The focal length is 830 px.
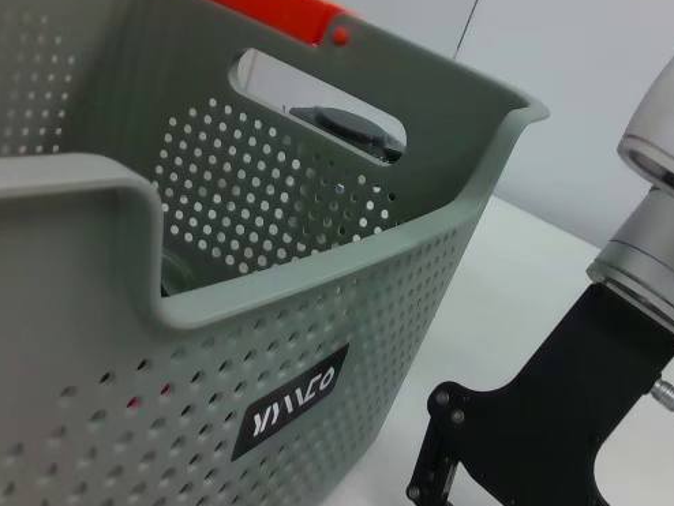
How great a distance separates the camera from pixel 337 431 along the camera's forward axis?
0.32m

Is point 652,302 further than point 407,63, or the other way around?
point 407,63

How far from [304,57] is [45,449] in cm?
30.7

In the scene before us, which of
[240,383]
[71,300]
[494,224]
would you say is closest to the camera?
[71,300]

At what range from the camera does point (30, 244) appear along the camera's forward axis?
136mm

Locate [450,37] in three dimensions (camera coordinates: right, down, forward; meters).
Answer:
(0.130, -0.245, 0.952)

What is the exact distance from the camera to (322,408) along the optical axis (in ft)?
0.94

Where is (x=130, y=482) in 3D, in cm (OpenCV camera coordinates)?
(-4.9, 5.5, 20.0)

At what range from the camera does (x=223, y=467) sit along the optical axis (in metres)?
0.24

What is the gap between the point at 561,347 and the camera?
294 mm

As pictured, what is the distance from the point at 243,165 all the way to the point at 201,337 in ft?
0.93

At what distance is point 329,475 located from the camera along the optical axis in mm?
347

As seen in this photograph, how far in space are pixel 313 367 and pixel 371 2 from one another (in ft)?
1.97

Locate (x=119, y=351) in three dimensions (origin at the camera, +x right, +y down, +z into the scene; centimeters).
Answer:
(-4.4, 2.0, 17.0)

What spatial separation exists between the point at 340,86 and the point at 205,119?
8.5cm

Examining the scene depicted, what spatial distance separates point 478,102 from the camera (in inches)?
15.44

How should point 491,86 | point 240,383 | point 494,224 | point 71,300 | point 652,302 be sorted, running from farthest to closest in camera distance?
point 494,224
point 491,86
point 652,302
point 240,383
point 71,300

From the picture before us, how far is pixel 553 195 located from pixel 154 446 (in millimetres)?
808

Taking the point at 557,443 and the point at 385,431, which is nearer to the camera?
the point at 557,443

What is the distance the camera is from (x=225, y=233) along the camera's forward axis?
47.7 centimetres

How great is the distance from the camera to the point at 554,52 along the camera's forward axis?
0.91 m

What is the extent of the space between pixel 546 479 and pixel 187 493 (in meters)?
0.13

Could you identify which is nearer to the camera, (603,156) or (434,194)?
(434,194)
